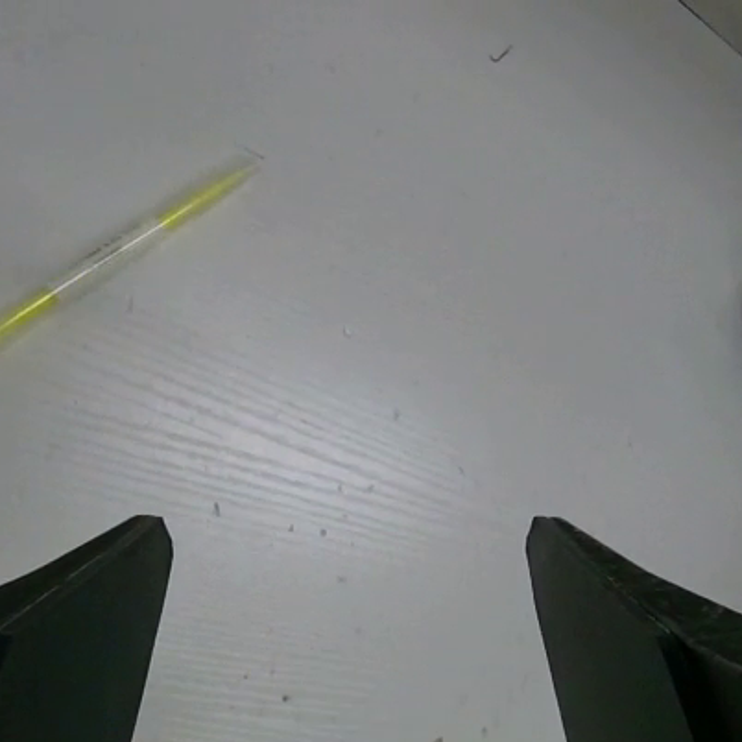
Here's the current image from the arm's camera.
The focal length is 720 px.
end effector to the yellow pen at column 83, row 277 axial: 12.3 centimetres
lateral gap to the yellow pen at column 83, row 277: left by 9.4 centimetres
